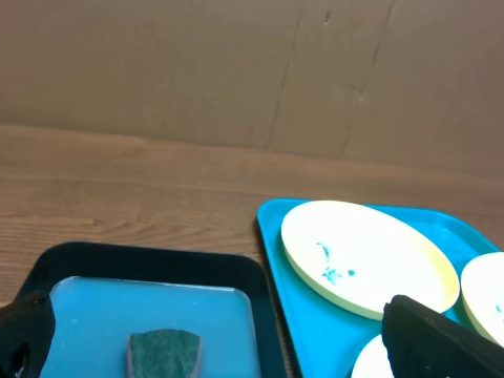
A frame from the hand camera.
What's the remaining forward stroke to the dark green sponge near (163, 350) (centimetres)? 9.0 centimeters
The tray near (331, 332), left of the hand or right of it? right
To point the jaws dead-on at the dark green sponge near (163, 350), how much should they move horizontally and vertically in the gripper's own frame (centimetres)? left 3.8 centimeters; down 12.8 centimeters
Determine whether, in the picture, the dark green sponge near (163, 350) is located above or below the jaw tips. below
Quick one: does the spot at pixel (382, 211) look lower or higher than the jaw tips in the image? higher
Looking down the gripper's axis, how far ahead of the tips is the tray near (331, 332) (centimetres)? 14.0 centimeters
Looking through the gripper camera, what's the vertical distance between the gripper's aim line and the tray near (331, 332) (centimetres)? down 16.9 centimeters
